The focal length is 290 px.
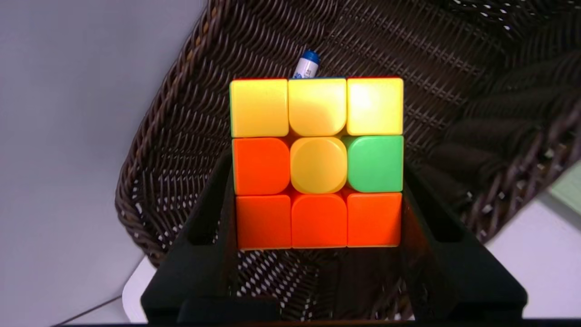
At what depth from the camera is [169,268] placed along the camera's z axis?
0.252 ft

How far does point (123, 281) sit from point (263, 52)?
353 mm

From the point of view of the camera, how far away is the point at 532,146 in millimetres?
120

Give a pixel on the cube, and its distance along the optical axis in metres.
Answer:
(317, 163), 0.105 metres

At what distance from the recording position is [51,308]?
12.02 inches

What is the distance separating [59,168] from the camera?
199 millimetres

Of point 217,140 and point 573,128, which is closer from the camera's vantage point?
point 573,128

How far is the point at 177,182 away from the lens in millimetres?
247

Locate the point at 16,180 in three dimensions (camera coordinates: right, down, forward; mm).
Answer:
(-175, 9, 185)

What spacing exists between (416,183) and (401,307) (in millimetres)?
69

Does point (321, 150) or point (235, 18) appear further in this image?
point (235, 18)

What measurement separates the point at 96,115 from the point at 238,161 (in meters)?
0.14

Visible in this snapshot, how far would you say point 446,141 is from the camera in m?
0.20

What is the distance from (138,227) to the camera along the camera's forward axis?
0.21 metres

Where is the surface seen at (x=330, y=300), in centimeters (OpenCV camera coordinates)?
(2.8, 9.5, 20.5)

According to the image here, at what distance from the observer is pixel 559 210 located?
0.641 feet

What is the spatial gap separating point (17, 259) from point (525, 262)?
15.10 inches

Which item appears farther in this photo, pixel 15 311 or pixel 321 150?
pixel 15 311
